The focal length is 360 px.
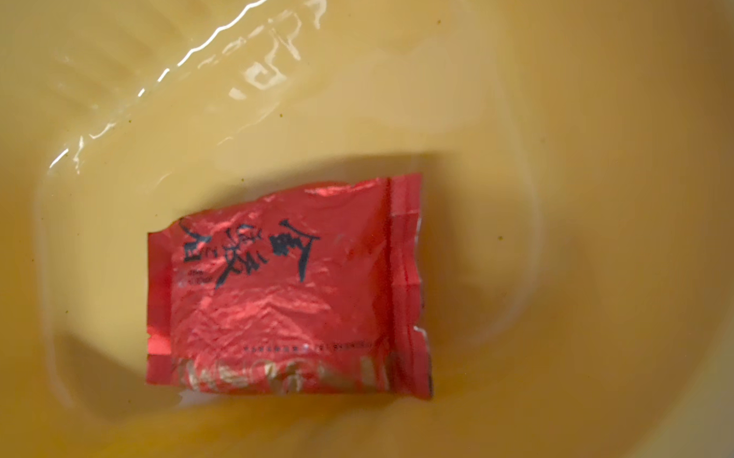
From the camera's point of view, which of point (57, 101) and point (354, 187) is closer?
point (354, 187)

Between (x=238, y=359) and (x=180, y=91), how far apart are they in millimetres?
112

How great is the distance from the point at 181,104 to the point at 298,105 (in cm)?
5.7

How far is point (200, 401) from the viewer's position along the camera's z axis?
0.129 m

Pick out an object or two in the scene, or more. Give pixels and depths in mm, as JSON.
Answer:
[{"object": "red foil pouch", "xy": [288, 288], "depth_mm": 108}]

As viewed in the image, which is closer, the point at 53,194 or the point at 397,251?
the point at 397,251

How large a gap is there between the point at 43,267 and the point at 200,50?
0.124 m

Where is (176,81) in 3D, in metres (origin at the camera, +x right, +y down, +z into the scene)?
(-0.084, -0.060, 0.153)

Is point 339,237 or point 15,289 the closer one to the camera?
point 339,237

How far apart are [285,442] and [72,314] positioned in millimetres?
130

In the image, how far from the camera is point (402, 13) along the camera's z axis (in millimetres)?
129

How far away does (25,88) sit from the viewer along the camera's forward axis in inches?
5.63

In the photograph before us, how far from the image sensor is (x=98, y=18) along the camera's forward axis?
0.451 ft

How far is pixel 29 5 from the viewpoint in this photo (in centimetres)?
13.1

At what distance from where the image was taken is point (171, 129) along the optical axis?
6.01 inches

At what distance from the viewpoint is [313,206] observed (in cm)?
11.2

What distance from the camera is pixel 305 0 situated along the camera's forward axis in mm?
136

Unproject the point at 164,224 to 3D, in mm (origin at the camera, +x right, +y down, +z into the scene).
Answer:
(-89, -2, 150)
